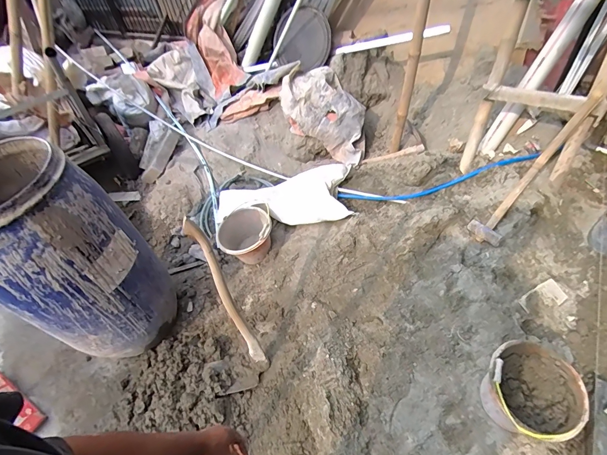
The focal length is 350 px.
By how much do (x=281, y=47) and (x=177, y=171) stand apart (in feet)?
3.487

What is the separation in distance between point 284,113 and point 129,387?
5.478 ft

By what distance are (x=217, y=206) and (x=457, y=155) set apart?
4.574 feet

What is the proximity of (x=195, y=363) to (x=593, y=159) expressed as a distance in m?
2.423

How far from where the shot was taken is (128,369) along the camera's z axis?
5.418ft

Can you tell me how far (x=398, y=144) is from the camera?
2241 millimetres

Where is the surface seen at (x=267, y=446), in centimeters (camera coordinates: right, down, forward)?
(-13.5, 82.1, 129.7)

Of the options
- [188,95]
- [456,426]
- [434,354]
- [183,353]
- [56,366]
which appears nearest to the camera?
[456,426]

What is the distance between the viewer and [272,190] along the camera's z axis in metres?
1.986

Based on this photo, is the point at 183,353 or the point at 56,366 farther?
the point at 56,366

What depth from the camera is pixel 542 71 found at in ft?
5.541

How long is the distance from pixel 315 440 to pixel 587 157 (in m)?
2.128

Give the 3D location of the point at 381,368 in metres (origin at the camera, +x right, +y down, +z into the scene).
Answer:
(0.307, 0.556, 1.363)

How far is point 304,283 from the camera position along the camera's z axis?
171.7 centimetres

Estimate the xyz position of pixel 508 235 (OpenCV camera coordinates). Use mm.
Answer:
(940, 35, 1587)

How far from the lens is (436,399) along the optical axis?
1.230m

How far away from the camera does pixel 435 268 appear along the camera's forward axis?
153.8 centimetres

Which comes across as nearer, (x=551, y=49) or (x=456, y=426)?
(x=456, y=426)

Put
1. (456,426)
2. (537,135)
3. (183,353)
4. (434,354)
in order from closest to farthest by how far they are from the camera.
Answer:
1. (456,426)
2. (434,354)
3. (183,353)
4. (537,135)

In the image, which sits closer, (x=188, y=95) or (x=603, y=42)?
(x=603, y=42)

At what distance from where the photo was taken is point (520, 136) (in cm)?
190.5

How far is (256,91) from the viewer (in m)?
2.232

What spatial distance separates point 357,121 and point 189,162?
3.746 feet
